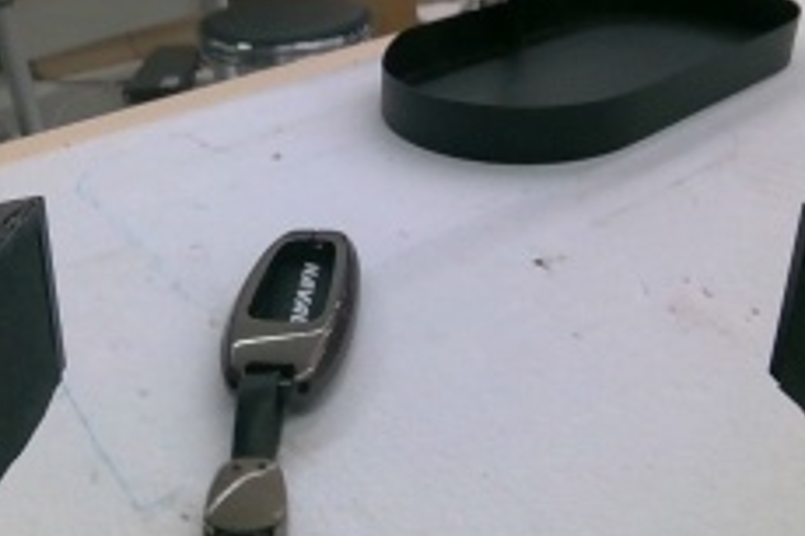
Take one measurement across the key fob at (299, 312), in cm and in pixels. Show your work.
Actual size ≈ 3.8 cm
Edges: (239, 299), (352, 324)
Size in pixels = sqrt((352 - 239)^2 + (324 - 299)^2) = 116 px
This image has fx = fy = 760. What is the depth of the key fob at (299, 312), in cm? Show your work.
Depth = focal length * actual size / size in pixels = 760 * 3.8 / 116 = 24.9 cm
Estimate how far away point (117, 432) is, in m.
0.230
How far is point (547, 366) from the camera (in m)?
0.243
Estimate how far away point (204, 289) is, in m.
0.294
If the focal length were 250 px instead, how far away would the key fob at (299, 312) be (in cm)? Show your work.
Depth = focal length * actual size / size in pixels = 250 * 3.8 / 116 = 8.2 cm
